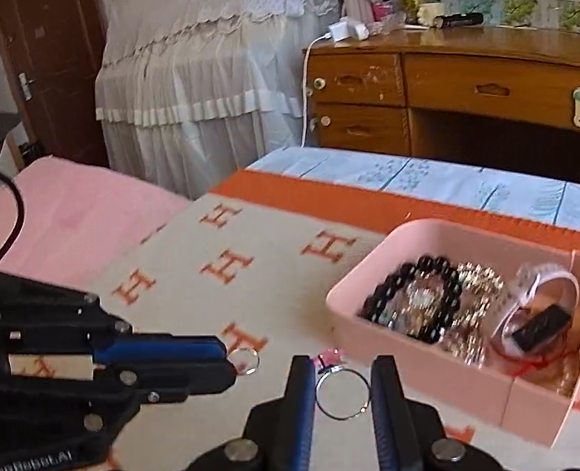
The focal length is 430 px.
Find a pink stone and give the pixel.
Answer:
(332, 356)

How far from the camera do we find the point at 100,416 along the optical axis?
0.129m

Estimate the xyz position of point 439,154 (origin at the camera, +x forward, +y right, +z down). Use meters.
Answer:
(1.230, 0.454, -0.253)

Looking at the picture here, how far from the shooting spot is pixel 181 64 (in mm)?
1527

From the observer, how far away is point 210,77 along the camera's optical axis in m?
1.439

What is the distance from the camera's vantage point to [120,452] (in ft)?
0.868

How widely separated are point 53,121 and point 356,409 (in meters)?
3.340

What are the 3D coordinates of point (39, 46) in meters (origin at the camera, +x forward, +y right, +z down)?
(2.607, -1.947, -1.446)

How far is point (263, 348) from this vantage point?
1.066 ft

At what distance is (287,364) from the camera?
30.5 centimetres

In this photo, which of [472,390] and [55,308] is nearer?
[55,308]

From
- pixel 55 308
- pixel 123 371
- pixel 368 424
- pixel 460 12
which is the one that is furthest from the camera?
pixel 460 12

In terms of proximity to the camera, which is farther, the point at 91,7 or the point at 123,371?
the point at 91,7

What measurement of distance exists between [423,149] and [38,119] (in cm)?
289.1

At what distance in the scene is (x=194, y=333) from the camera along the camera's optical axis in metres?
0.360

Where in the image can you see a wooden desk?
(500,91)

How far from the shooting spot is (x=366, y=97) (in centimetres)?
115.4

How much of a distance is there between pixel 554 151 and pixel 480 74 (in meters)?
0.318

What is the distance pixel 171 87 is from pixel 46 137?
1.849m
